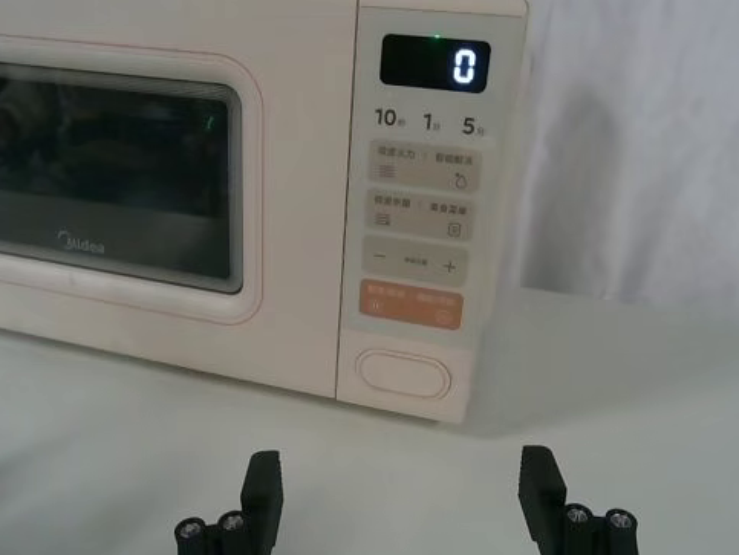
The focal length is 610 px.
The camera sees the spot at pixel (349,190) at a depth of 0.33 metres.
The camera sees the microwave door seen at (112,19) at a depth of 0.32 metres.
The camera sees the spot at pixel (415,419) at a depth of 0.39 metres.
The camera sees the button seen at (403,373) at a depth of 0.36 metres.
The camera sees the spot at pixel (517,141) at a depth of 0.33 metres.
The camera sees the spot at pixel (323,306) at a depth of 0.36 metres.
